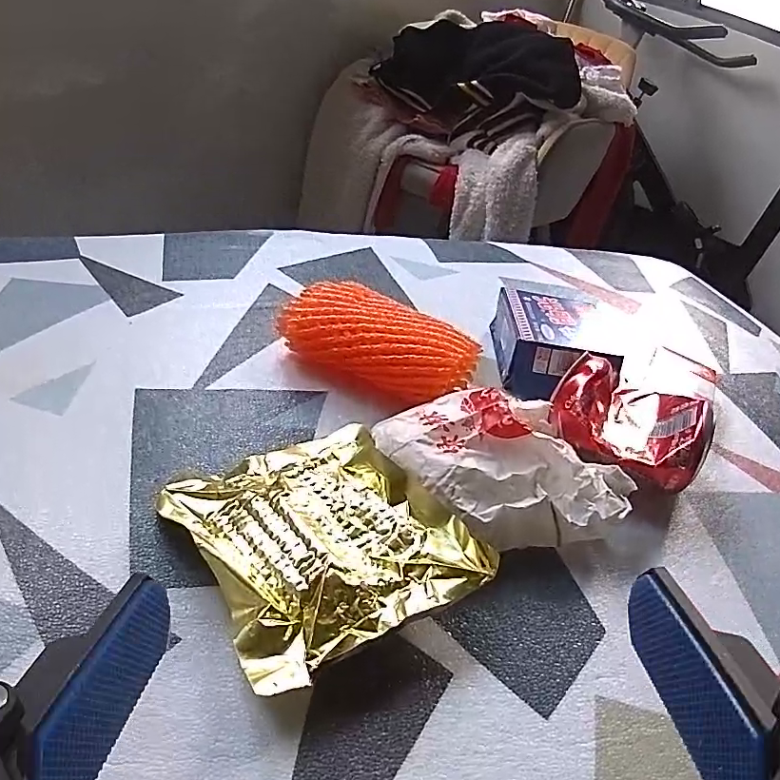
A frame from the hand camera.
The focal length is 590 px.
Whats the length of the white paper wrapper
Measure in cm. 11.5 centimetres
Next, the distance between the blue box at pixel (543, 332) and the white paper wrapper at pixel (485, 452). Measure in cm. 14.4 centimetres
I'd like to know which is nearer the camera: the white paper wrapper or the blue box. The white paper wrapper
